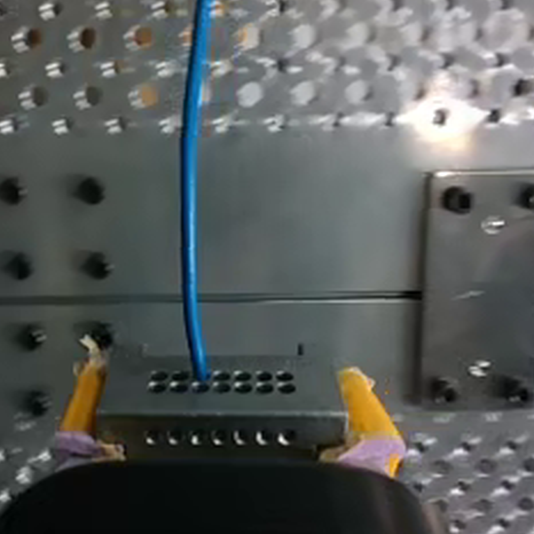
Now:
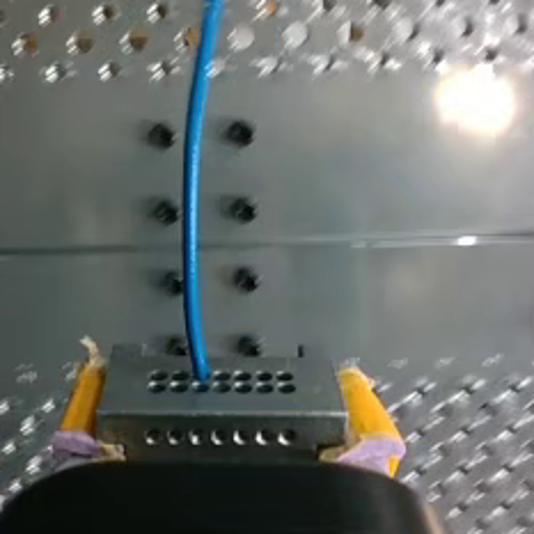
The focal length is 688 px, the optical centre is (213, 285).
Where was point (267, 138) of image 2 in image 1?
[115, 195]
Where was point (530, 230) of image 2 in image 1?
[382, 292]
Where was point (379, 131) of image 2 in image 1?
[228, 192]
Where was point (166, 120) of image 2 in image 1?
[12, 174]
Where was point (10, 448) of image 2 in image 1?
out of view
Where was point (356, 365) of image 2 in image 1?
hidden
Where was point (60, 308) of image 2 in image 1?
out of view
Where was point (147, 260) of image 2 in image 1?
out of view
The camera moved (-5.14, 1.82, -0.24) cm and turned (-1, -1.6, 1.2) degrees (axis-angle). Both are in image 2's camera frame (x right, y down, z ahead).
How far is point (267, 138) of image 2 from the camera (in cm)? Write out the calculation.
In image 1: (115, 195)
Lens distortion: small
With the camera's turn undone = (115, 195) rotated by (1, 1.6, -1.2) degrees = (132, 185)
Shift in x = 132 − 267 = -135 px
Pixels from centre = 132 − 213 = -81 px
Depth = (focal length × move right − pixels from centre × move ahead) ÷ shift = (688 × (-5.14) − (-81) × (-0.24)) ÷ (-135) = (-3536.32 − 19.44) ÷ (-135) = -3555.76 ÷ (-135) = 26.3 cm
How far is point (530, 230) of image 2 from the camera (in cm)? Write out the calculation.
In image 1: (382, 292)
Lens distortion: small
With the camera's turn undone = (382, 292) rotated by (1, 1.6, -1.2) degrees = (403, 276)
Shift in x = 403 − 530 = -127 px
Pixels from centre = 403 − 213 = 190 px
Depth = (focal length × move right − pixels from centre × move ahead) ÷ shift = (688 × (-5.14) − 190 × (-0.24)) ÷ (-127) = (-3536.32 − (-45.6)) ÷ (-127) = -3490.72 ÷ (-127) = 27.5 cm
